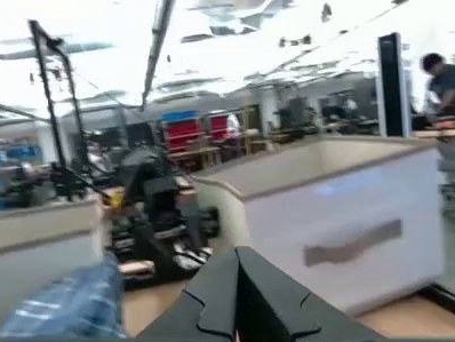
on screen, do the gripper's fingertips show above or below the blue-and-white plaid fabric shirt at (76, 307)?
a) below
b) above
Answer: b
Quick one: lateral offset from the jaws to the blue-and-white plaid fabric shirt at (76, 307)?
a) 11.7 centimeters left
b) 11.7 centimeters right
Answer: a
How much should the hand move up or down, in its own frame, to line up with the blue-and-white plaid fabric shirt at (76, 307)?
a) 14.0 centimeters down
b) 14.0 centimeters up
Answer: a
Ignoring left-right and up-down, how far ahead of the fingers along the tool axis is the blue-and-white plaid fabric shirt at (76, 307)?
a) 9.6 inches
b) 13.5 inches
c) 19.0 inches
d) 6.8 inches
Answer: d
